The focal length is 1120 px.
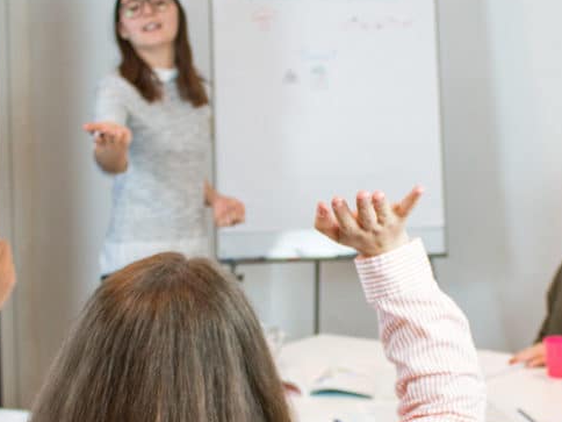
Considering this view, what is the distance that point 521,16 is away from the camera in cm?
417

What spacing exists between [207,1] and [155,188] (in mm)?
1117

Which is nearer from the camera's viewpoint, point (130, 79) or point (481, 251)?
point (130, 79)

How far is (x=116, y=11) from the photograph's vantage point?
12.1 feet

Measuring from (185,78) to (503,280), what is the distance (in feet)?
4.91

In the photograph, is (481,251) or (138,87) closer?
(138,87)

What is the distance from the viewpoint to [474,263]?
440 cm

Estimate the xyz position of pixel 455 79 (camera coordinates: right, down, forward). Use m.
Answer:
(0.68, -0.51, 4.39)

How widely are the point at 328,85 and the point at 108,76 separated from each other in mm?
875

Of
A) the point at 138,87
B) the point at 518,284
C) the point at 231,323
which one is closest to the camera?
the point at 231,323

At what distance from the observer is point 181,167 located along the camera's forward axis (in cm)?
368

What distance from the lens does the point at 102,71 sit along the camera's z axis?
4.47m

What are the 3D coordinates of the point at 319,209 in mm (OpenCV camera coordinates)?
(39, -1, 1119)

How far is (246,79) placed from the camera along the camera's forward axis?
13.5 feet

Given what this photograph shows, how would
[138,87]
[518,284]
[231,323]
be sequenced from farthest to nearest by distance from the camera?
[518,284]
[138,87]
[231,323]

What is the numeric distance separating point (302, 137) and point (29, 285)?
1.36 metres

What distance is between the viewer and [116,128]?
308cm

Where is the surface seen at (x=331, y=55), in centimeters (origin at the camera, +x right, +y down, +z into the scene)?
(18, -57, 412)

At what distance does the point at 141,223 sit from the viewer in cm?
363

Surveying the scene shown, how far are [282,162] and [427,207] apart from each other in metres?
0.55

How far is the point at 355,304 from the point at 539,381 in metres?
1.98

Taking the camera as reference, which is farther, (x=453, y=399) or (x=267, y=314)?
(x=267, y=314)

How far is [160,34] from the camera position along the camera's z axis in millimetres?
3656
